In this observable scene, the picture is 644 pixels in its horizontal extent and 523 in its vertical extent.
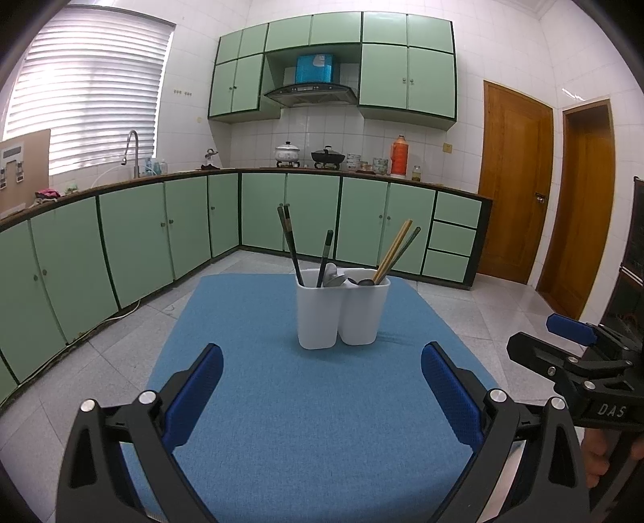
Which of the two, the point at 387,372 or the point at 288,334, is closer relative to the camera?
the point at 387,372

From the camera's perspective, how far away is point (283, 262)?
208.5 cm

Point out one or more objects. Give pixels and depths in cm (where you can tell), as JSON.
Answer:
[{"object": "blue mat", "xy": [306, 402], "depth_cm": 30.4}, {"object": "white two-compartment utensil holder", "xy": [346, 312], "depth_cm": 39.6}, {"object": "red thermos", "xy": [399, 157], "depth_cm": 162.8}, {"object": "dark spoon", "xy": [365, 283], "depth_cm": 37.0}, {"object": "grey spoon", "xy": [333, 276]}]

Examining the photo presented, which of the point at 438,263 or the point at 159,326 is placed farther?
the point at 438,263

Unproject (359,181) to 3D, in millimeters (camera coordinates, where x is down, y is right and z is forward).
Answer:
(-694, 274, 1744)

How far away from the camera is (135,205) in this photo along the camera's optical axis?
1075 millimetres

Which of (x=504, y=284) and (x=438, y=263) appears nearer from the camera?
(x=438, y=263)

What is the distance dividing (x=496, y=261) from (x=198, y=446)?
2.727 meters

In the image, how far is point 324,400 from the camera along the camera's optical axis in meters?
0.308

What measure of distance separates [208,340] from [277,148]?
2.056 m

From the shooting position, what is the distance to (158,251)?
1323mm

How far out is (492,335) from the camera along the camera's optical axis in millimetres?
1258

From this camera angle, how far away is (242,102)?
1.808m

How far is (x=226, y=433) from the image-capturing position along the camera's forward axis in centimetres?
24.1

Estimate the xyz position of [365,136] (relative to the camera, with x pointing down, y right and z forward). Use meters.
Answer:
(-1.304, 0.406, 2.046)

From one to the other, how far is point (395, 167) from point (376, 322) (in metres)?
1.604

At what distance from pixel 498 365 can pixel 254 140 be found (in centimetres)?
291.6

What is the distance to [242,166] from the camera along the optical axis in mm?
2514
